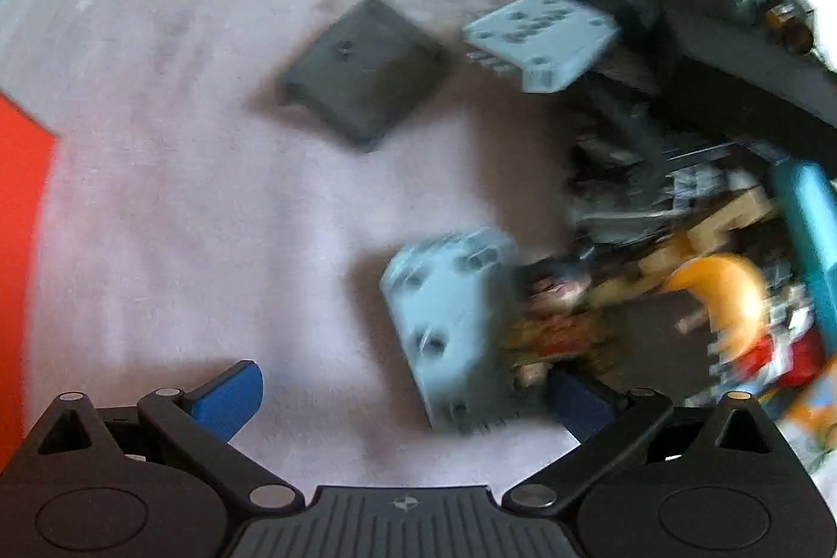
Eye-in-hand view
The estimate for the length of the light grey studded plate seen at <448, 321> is 7 cm.
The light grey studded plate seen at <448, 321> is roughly 4 cm across.
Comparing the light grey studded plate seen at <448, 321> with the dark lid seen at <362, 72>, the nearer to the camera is the light grey studded plate.
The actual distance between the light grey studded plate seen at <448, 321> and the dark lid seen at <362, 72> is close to 11 cm.
